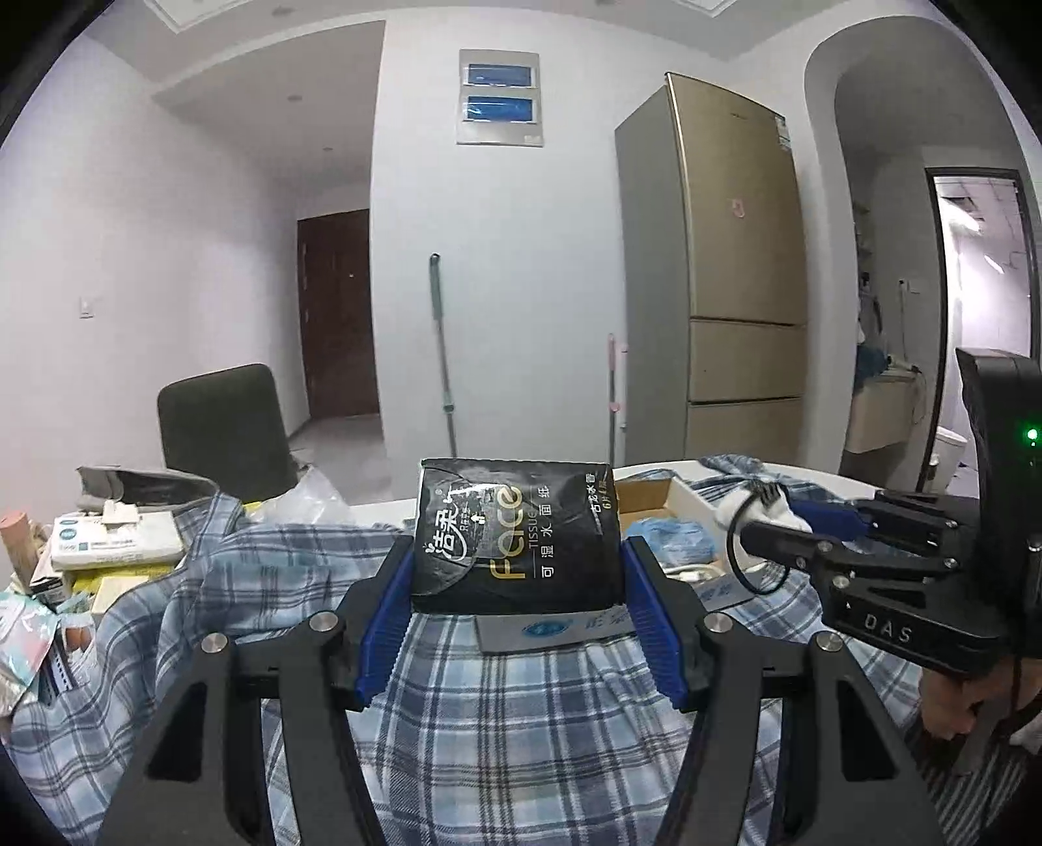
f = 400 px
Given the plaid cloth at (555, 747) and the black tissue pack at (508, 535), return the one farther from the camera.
the plaid cloth
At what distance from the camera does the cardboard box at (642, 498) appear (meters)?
0.445 metres
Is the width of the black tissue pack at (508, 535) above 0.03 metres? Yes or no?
yes
